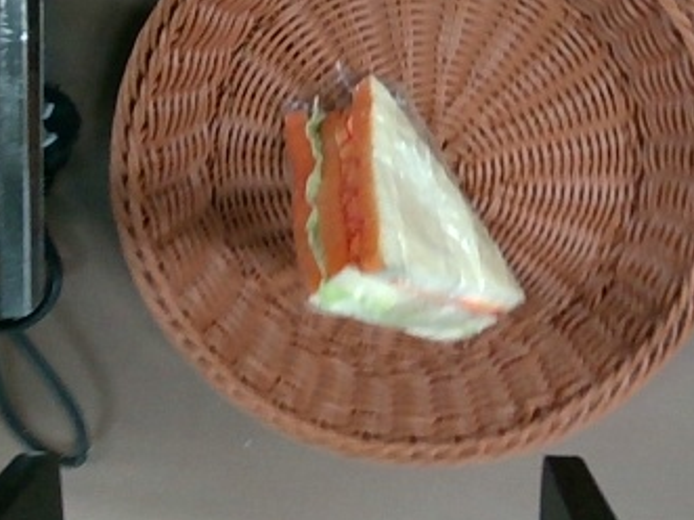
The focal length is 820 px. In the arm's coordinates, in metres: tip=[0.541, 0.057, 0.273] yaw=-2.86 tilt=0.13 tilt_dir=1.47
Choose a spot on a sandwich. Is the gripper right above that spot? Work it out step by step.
Sandwich: at (395, 219)
Spot straight below the gripper: (353, 227)
Error right in the image ≈ 0.015 m
Error up in the image ≈ 0.003 m
Image right, in the arm's axes = (cos(yaw), sin(yaw)) = (cos(-2.86), sin(-2.86)) = (-0.961, -0.278)
Image up, in the arm's axes = (-sin(yaw), cos(yaw)) = (0.278, -0.961)
Move = error right × image right + error up × image up = 0.015 × (-0.961, -0.278) + 0.003 × (0.278, -0.961) = (-0.014, -0.007) m
Target = tip + move = (0.541, 0.057) + (-0.014, -0.007) = (0.527, 0.050) m
Distance to move = √((-0.014)² + (-0.007)²) = 0.016 m
Lined up (within 0.02 m)? 0.016 < 0.02, so yes
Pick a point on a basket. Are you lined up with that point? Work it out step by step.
Basket: at (615, 70)
Spot straight below the gripper: (353, 227)
Error right in the image ≈ 0.121 m
Error up in the image ≈ 0.049 m
Image right, in the arm's axes = (cos(yaw), sin(yaw)) = (cos(-2.86), sin(-2.86)) = (-0.961, -0.278)
Image up, in the arm's axes = (-sin(yaw), cos(yaw)) = (0.278, -0.961)
Move = error right × image right + error up × image up = 0.121 × (-0.961, -0.278) + 0.049 × (0.278, -0.961) = (-0.103, -0.081) m
Target = tip + move = (0.541, 0.057) + (-0.103, -0.081) = (0.438, -0.024) m
Distance to move = √((-0.103)² + (-0.081)²) = 0.131 m
Lined up (within 0.02 m)? 0.131 ≥ 0.02, so no
